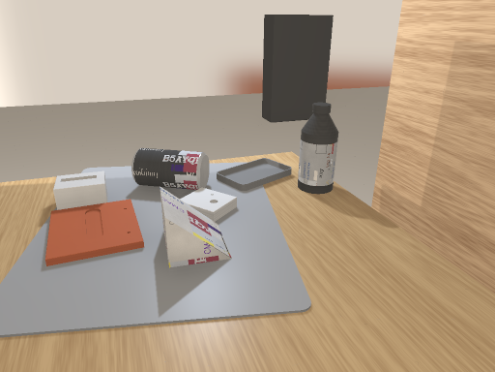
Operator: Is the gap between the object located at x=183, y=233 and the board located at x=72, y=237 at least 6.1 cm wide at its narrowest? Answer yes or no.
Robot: No
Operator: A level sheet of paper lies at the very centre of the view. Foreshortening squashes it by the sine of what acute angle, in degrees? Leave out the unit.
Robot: 23
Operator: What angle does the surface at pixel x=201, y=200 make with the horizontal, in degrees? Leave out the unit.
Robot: 0
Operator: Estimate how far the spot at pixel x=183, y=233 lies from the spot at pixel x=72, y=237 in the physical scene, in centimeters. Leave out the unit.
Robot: 16.5
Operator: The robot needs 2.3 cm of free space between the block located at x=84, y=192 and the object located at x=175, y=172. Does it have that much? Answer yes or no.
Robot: Yes
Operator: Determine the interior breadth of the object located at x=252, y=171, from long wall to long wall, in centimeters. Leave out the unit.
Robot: 7.7
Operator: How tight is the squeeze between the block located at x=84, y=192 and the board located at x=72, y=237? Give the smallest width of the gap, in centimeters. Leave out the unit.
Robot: 0.6
